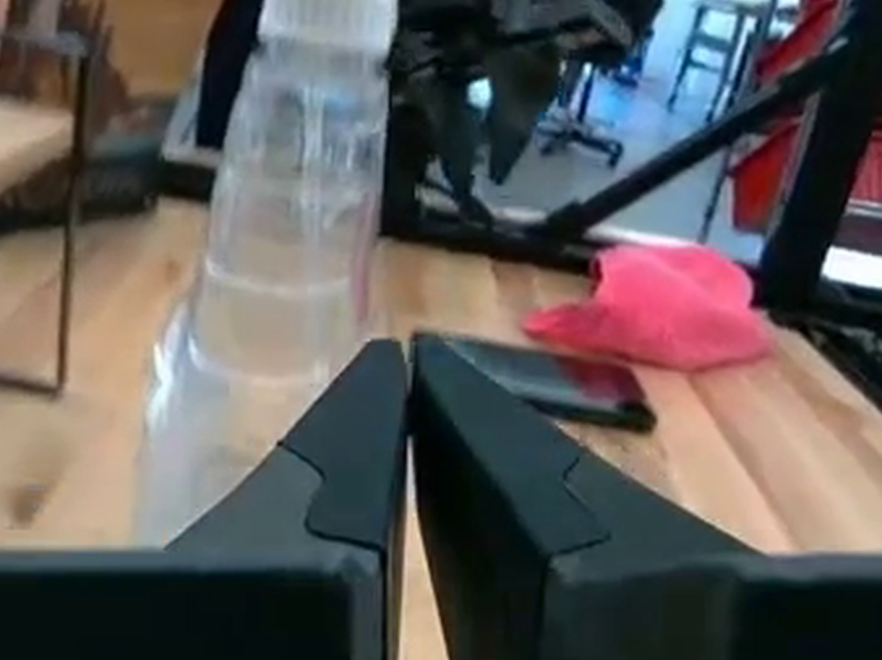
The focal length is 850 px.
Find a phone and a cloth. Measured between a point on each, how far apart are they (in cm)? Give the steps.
Phone: at (538, 379), depth ≈ 54.0 cm
Cloth: at (656, 301), depth ≈ 60.8 cm
Gap across the image ≈ 11.1 cm
Depth gap = 60.8 − 54.0 = 6.8 cm
Distance = √(gap across the image² + depth gap²) = √(11.1² + 6.8²) = 13.0 cm
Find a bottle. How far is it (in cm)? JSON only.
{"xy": [304, 150], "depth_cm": 17.9}
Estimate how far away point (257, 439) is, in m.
0.18
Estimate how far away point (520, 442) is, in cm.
7.6
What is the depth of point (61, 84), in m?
0.60
